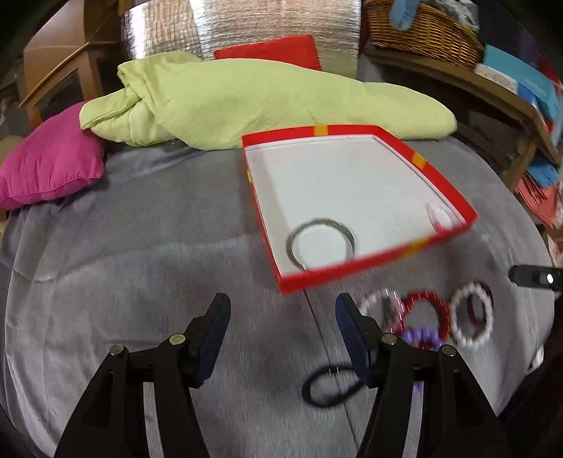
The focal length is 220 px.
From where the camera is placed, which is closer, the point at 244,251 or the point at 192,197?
the point at 244,251

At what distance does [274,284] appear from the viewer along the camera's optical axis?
0.19 m

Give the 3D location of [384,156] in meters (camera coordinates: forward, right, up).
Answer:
(0.316, 0.176, 0.144)

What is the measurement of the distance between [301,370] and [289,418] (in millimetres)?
39

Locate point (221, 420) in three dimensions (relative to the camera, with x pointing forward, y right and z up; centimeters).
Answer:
(11.4, -4.4, -13.0)

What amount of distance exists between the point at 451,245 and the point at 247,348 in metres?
0.25

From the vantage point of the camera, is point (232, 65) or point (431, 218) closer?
point (431, 218)

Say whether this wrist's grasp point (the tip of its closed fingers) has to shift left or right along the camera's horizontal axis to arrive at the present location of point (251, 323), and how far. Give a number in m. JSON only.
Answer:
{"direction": "left", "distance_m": 0.023}

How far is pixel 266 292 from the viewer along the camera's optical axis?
0.18 m

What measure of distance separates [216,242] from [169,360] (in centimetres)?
16.7

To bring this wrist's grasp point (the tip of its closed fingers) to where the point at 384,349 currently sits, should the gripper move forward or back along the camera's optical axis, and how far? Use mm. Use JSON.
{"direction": "back", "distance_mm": 61}

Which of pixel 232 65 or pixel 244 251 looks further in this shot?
pixel 232 65

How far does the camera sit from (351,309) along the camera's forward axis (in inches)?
3.91

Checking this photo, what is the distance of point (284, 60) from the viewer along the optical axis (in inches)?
24.12

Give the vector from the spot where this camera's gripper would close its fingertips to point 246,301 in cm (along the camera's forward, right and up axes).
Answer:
(4.8, -3.0, -1.6)

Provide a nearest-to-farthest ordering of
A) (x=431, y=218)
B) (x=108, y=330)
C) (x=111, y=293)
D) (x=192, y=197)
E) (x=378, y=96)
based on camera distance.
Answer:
1. (x=108, y=330)
2. (x=111, y=293)
3. (x=431, y=218)
4. (x=192, y=197)
5. (x=378, y=96)

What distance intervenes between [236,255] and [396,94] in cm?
48.2

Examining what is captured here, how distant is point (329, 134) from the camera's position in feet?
1.14

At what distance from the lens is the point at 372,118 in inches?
13.67

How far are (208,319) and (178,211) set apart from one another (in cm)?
20.8

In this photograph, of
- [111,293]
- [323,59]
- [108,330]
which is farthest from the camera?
[323,59]

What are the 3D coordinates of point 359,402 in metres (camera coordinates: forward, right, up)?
(0.119, 0.058, -0.118)

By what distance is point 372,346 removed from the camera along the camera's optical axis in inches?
2.84

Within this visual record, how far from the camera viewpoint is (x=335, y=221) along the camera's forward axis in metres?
0.22

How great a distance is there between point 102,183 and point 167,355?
1.556 feet

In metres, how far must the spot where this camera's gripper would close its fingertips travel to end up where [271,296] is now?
0.05

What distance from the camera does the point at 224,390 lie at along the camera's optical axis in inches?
5.08
